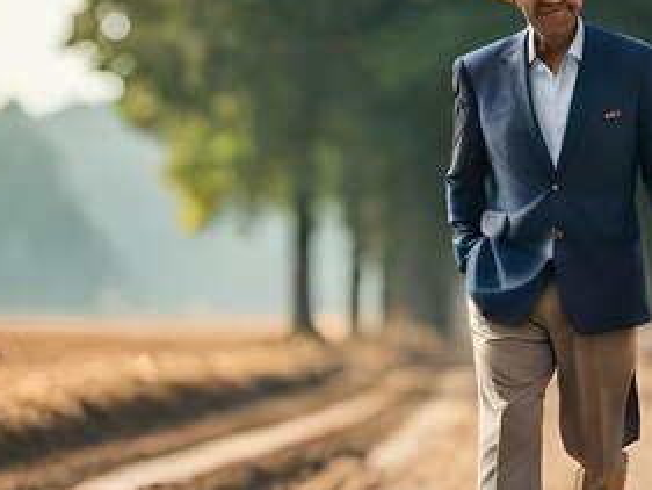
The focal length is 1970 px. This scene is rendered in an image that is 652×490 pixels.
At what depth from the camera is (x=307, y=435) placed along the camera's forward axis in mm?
19458

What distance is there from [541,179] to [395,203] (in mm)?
29743

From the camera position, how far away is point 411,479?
1496cm

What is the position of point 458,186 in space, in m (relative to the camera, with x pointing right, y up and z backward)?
(0.49, 0.21, -7.30)

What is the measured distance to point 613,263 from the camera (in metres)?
6.93

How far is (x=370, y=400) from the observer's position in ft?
86.7

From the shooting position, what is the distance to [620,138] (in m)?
7.04

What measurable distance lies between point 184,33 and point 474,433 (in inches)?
676

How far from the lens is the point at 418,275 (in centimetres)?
4588

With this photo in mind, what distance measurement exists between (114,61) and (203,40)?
14.4 feet

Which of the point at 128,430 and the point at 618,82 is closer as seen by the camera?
the point at 618,82

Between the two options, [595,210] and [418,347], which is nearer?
[595,210]

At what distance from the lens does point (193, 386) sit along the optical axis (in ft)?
78.3

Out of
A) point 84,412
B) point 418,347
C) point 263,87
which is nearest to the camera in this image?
point 84,412

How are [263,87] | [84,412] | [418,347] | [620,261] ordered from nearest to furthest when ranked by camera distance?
[620,261] → [84,412] → [263,87] → [418,347]

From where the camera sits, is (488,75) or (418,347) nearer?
(488,75)

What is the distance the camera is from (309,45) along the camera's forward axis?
3462 centimetres

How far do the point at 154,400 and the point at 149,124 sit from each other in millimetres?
21623

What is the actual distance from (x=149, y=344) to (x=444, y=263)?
1659 cm

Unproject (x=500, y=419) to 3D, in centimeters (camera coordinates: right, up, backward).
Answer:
(62, -62, -704)

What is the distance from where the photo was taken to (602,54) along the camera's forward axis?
7088 mm

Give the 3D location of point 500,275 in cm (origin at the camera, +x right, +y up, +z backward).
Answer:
(62, -11, -703)

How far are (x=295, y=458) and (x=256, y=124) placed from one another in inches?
753
